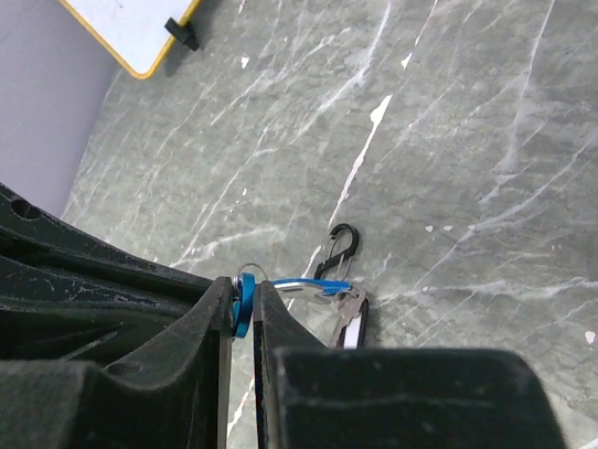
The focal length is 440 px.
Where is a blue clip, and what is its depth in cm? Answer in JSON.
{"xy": [246, 281], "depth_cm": 15.5}
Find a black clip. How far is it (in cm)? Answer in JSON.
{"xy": [184, 33], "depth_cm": 46.8}
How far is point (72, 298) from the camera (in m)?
0.131
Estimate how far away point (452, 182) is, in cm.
25.0
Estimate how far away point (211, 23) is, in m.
0.479
